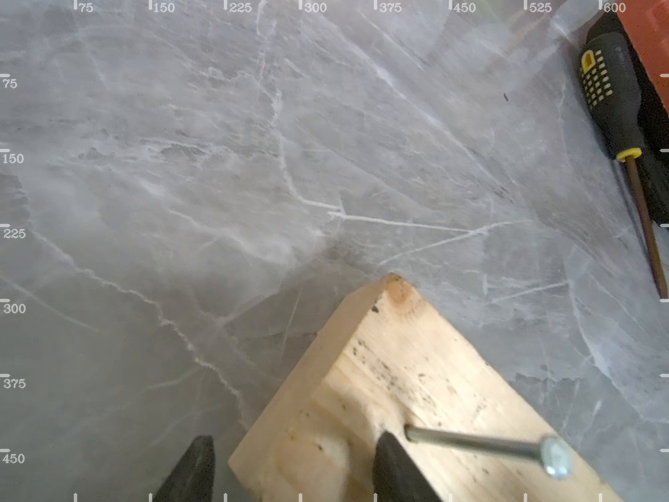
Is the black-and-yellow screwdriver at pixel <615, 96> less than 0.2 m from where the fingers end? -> No.
